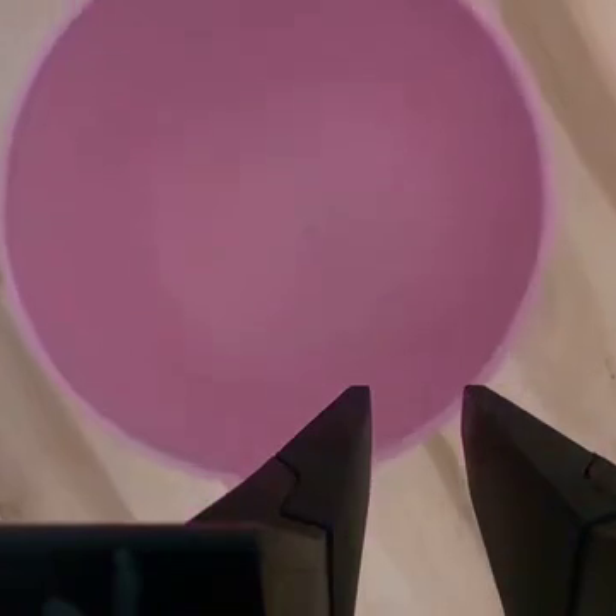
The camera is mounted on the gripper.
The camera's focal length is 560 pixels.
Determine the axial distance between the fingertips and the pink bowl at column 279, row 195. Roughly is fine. Looks like 5 in.
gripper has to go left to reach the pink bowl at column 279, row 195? yes
